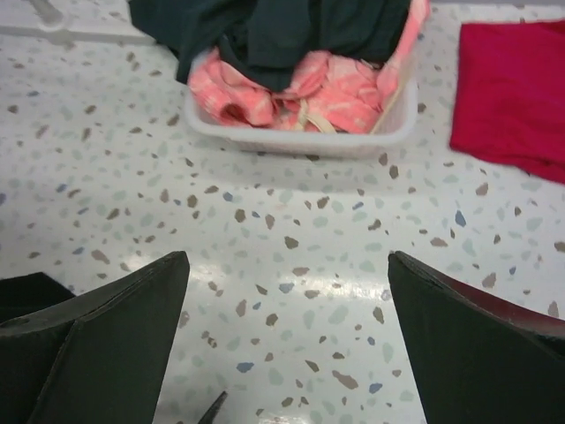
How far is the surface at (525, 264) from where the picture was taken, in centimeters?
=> 41.8 centimeters
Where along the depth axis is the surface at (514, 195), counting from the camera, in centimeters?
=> 44.8 centimeters
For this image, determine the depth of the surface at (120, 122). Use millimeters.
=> 527 millimeters
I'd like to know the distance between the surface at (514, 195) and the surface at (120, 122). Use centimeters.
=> 56.9 centimeters
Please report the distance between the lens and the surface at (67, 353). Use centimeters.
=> 7.2 centimeters
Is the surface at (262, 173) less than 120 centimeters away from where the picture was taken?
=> yes
